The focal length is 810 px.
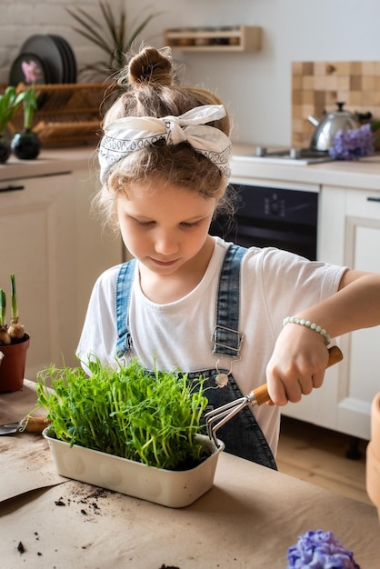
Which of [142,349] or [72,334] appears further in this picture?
[72,334]

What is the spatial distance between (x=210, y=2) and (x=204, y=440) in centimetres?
317

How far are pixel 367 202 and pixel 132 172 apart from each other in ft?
5.06

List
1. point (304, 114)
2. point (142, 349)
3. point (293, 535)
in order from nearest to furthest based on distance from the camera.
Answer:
point (293, 535) < point (142, 349) < point (304, 114)

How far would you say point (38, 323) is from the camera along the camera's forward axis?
10.2 feet

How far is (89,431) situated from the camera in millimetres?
1030

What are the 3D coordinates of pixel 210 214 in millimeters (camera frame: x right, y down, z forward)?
(34, -117, 1335)

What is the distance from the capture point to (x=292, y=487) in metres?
1.01

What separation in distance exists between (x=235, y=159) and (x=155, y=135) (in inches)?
72.0

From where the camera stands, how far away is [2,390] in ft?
4.48

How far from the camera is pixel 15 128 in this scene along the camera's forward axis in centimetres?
344

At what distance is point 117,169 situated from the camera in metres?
1.32

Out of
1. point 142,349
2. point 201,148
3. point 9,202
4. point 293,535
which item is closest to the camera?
point 293,535

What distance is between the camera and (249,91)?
3.76 metres

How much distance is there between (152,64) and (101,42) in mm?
2687

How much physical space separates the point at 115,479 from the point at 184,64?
10.5 feet

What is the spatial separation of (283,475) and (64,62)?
2842mm

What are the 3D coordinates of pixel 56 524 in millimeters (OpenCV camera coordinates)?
(-155, 279, 936)

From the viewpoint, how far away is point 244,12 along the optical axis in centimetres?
367

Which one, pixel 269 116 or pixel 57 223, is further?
pixel 269 116

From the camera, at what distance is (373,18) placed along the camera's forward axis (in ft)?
10.7

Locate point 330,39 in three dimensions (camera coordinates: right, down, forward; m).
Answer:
(0.59, -1.04, 3.41)
